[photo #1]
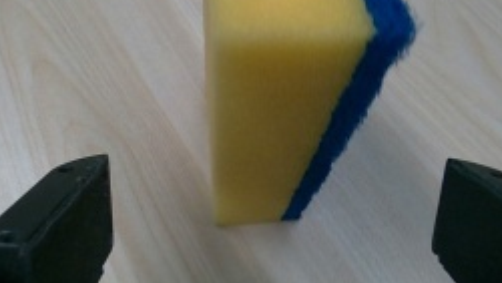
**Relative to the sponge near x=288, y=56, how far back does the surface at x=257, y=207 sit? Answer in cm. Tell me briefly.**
The surface at x=257, y=207 sits 7.6 cm further back.

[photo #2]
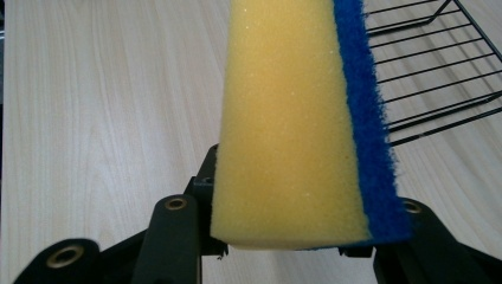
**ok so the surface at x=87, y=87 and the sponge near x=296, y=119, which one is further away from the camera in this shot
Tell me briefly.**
That's the surface at x=87, y=87.

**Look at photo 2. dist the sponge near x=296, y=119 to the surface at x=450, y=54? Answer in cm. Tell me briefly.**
Roughly 30.0 cm.

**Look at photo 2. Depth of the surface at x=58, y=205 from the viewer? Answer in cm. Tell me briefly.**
The depth is 19.6 cm.

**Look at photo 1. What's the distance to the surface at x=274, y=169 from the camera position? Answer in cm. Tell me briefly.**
The surface at x=274, y=169 sits about 12.1 cm away.

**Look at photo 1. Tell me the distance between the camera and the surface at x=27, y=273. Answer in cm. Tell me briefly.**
It's roughly 6.1 cm from the lens.

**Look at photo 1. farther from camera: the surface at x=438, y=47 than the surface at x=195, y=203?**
yes

